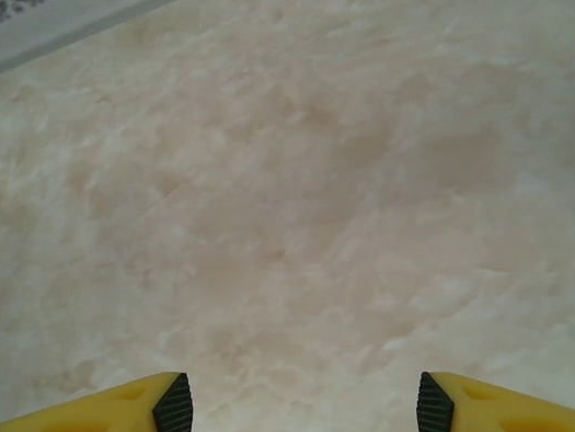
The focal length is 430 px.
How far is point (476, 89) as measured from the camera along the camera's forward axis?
13.50 inches

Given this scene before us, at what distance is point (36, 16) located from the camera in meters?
0.591

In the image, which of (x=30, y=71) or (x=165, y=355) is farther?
(x=30, y=71)

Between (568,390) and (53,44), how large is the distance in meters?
0.691

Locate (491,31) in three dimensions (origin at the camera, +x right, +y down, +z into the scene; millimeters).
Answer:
(170, -154, 356)

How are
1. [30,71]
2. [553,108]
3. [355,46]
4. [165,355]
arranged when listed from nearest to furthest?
[553,108] < [165,355] < [355,46] < [30,71]

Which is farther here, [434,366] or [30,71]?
[30,71]

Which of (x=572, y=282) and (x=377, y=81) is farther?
(x=377, y=81)

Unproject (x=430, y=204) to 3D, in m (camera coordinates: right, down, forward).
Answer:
(0.109, -0.009, 0.325)

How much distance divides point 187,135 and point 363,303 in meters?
0.250

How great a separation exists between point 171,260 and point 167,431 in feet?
1.082

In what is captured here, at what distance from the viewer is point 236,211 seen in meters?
0.391

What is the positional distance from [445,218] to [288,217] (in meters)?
0.127

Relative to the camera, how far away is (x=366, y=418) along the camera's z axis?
290mm

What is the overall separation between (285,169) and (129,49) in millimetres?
286

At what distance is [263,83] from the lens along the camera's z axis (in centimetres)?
43.1

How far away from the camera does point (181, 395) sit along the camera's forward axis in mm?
89

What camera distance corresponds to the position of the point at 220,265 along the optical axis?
377 millimetres

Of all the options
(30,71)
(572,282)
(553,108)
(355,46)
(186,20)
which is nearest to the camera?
(572,282)

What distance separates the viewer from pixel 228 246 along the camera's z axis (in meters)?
0.381

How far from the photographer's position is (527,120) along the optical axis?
31.9cm

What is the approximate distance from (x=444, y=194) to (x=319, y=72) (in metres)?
0.171

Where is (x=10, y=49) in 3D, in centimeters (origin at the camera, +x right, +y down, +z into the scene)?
(-39.0, -23.3, 62.3)
